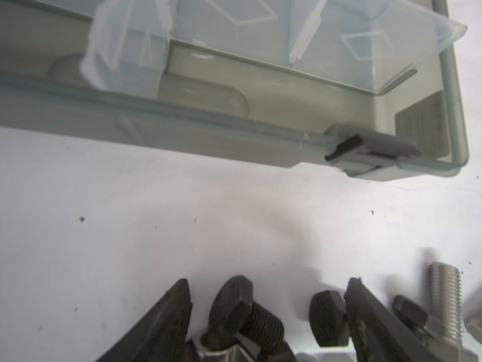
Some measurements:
Compared with the fingertips, the black screw at [248, 316] sits off to the side by 0.3 inches to the left.
The z-distance from the camera to the black screw at [248, 316] is 3.5 inches.
